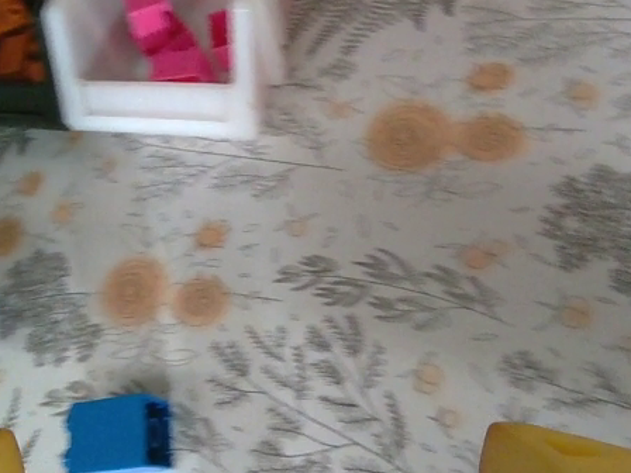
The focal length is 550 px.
With the camera held level facing north, which way from centre lies the loose blue brick at (117, 435), west or east?
A) east
B) west
B) west
If the loose blue brick at (117, 435) gets towed away from the middle of the image, which side goes first, left or right?
A) right
B) left
B) left
